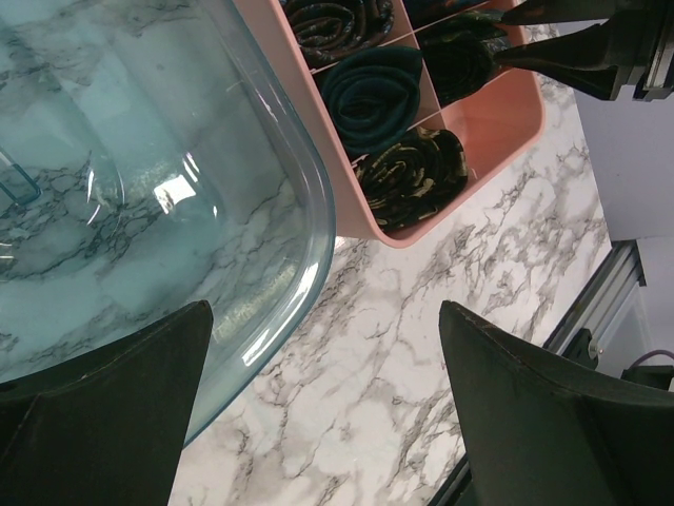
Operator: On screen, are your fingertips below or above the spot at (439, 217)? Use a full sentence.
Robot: In the photo, the fingertips are below the spot at (439, 217).
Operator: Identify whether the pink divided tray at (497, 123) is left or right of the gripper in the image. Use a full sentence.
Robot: To bring the tool in line with the pink divided tray, nudge it right.
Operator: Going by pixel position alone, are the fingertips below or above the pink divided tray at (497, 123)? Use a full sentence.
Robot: In the photo, the fingertips are below the pink divided tray at (497, 123).
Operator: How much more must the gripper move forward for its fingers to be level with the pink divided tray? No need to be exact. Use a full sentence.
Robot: Moving straight along its axis, the tool tip reaches the level of the pink divided tray after 28 cm.
